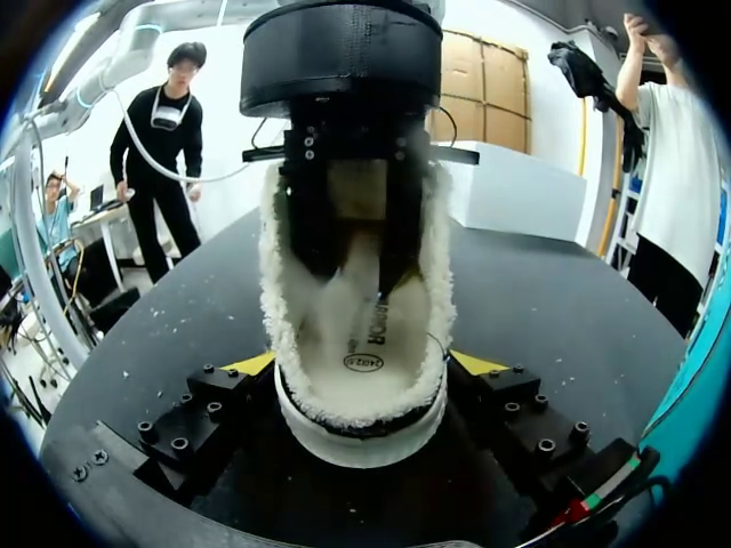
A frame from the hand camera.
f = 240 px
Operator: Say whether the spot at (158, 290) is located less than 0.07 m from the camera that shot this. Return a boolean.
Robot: False
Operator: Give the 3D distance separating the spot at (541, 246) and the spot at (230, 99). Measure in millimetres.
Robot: 1881 mm
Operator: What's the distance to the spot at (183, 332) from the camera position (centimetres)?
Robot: 13.1 cm
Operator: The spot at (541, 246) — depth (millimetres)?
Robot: 324 mm
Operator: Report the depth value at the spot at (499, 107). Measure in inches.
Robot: 43.5 in
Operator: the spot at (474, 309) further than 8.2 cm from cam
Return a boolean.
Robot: True
